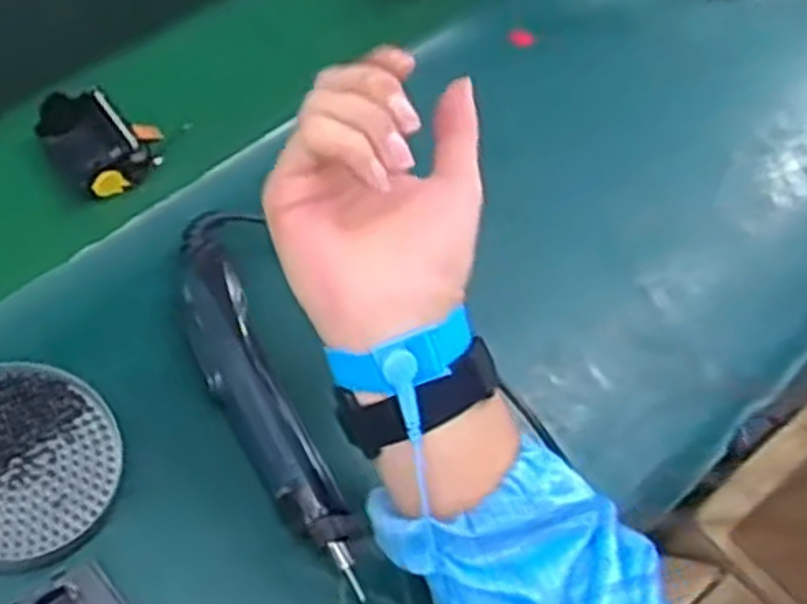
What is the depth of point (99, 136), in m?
0.614
